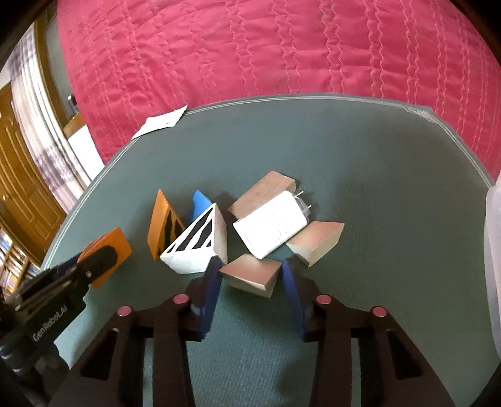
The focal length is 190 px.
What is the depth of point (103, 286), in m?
0.144
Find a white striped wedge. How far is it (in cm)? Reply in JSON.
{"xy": [197, 244], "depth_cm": 12.1}
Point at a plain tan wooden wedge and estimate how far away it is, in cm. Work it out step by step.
Position in the image: (250, 275)
Opposite edges: (223, 266), (277, 280)
Apparent size = √((277 - 223)² + (280 - 266)²) = 56 px
Actual size ≈ 3.6 cm
Depth = focal length · actual size / apparent size = 190 · 3.6 / 56 = 12.2 cm
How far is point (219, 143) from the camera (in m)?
0.269
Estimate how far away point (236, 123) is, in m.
0.306
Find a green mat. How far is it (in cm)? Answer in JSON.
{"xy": [376, 188], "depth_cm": 15.8}
